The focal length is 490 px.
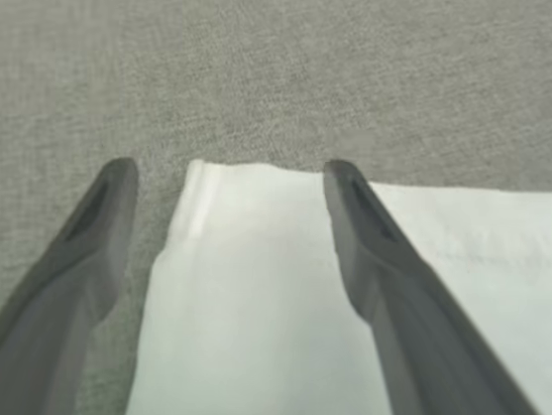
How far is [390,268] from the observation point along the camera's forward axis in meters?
0.078

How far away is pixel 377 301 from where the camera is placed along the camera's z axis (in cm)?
7.9

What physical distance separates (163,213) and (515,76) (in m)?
0.115

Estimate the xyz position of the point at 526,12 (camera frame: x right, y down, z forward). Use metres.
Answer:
(0.087, -0.068, 0.165)

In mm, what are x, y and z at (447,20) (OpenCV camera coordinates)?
(59, -64, 164)

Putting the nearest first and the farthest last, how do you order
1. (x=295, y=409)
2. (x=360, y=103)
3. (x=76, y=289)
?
(x=76, y=289) → (x=295, y=409) → (x=360, y=103)

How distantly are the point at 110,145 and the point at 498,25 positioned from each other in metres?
0.134

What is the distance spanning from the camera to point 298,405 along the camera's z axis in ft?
0.361

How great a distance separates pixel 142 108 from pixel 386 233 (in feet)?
0.303

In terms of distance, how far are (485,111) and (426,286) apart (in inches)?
3.54

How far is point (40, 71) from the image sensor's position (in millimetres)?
153

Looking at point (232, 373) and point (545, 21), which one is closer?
point (232, 373)

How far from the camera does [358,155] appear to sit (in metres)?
0.139

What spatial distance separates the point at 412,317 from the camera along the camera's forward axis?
0.073 m

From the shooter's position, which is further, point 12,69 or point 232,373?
point 12,69

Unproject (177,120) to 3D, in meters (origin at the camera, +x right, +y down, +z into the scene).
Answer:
(-0.030, -0.026, 0.144)

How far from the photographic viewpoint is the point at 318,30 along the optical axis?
0.162 metres

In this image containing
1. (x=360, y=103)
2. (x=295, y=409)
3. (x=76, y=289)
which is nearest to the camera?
(x=76, y=289)

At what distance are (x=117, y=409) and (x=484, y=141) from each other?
11.7 cm

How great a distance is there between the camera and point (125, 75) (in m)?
0.152

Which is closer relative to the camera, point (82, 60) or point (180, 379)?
point (180, 379)

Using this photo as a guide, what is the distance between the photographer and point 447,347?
6.9 centimetres

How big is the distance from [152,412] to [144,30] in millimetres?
120
